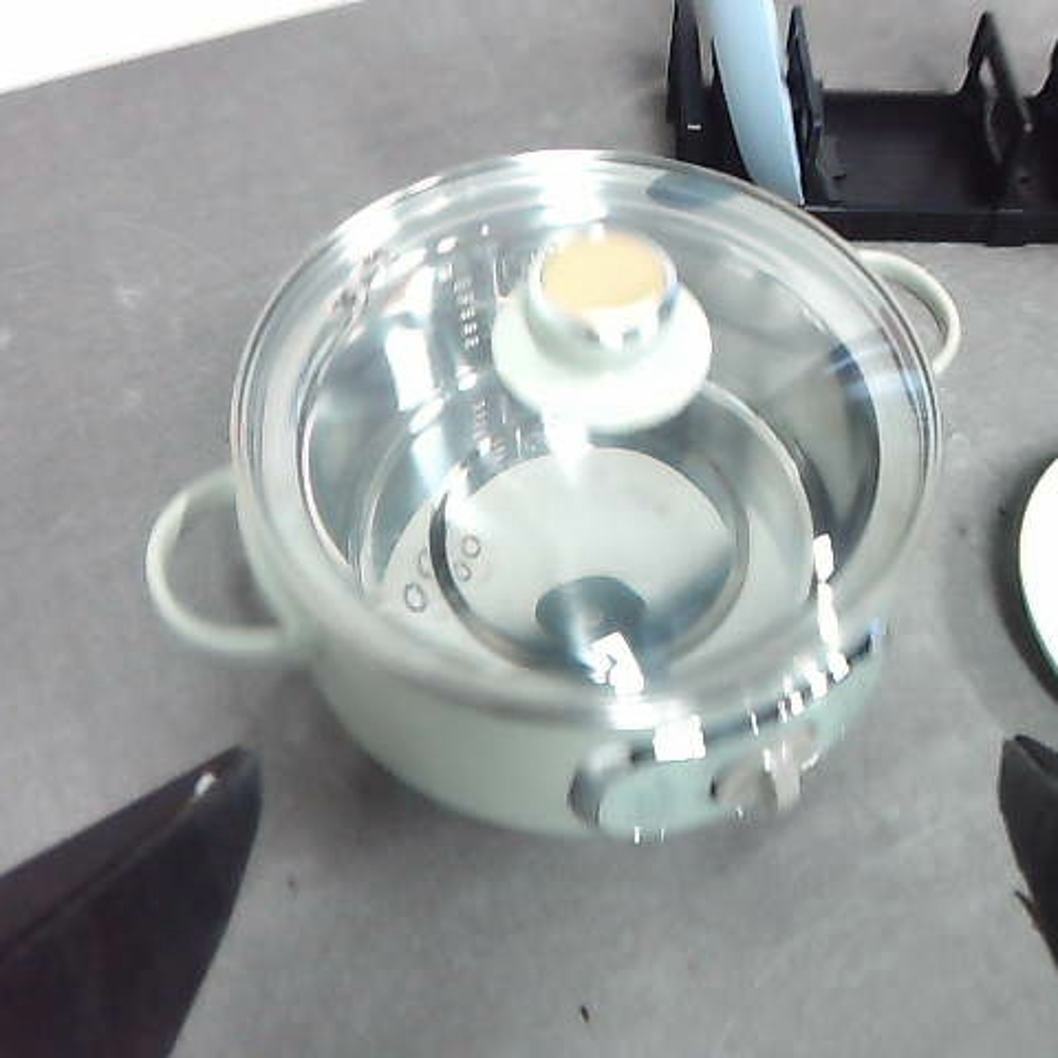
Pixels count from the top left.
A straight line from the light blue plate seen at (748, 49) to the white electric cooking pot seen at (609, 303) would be 24.0 centimeters long.
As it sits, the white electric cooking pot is 19.5 centimeters tall.
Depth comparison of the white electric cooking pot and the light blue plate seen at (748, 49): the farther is the light blue plate.
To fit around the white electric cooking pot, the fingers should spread 24.0 centimeters.
